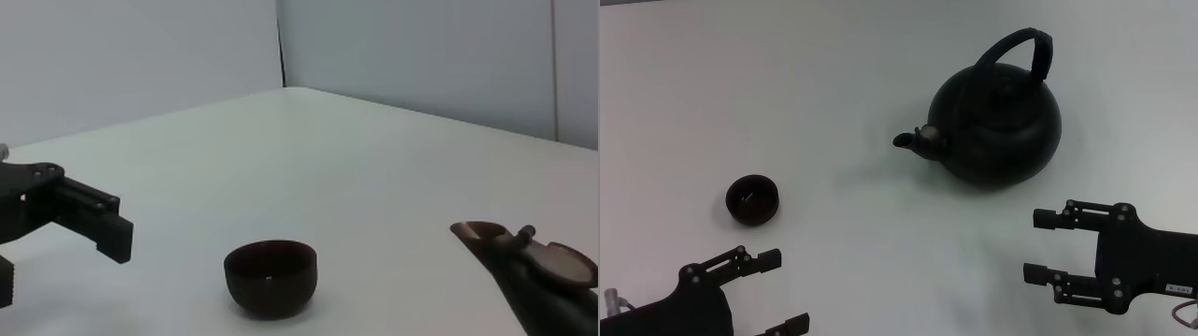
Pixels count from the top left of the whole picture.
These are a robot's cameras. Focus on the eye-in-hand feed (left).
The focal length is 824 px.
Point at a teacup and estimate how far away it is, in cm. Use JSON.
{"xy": [271, 276], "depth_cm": 47.2}
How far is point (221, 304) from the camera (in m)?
0.471
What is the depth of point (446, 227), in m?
0.543
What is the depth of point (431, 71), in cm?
81.9
